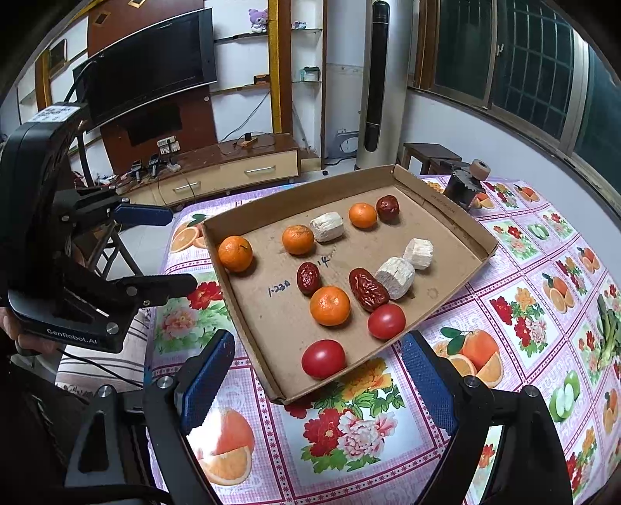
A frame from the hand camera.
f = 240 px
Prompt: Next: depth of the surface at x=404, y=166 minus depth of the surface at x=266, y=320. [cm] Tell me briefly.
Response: 130 centimeters, approximately.

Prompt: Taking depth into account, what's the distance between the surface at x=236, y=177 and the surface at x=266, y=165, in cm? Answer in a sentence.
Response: I'd say 24 centimeters.

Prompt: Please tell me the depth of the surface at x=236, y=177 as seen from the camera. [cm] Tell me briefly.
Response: Close to 162 centimeters.

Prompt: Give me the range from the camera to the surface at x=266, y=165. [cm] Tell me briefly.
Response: Estimated at 164 centimeters.

